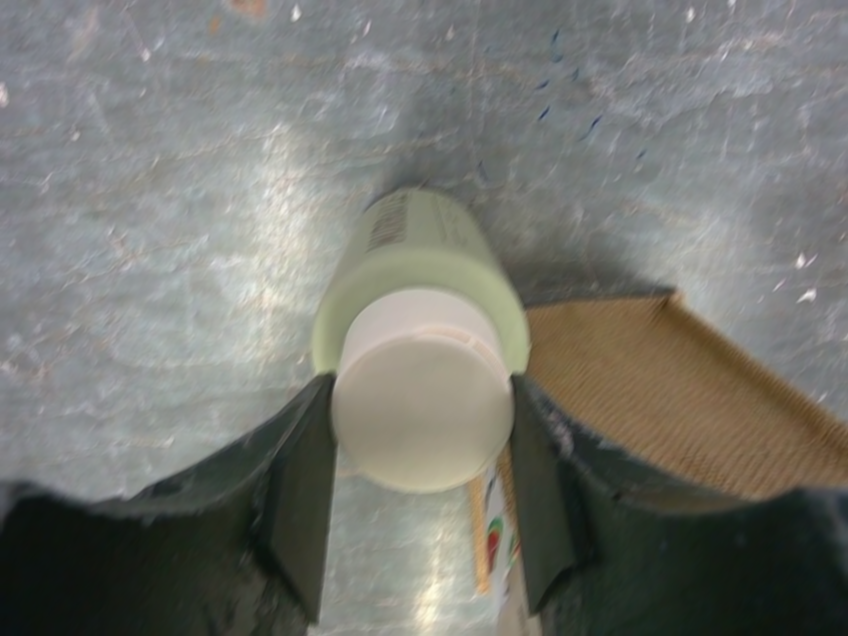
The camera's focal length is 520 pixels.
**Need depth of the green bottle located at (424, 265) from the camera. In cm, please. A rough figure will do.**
Its depth is about 16 cm.

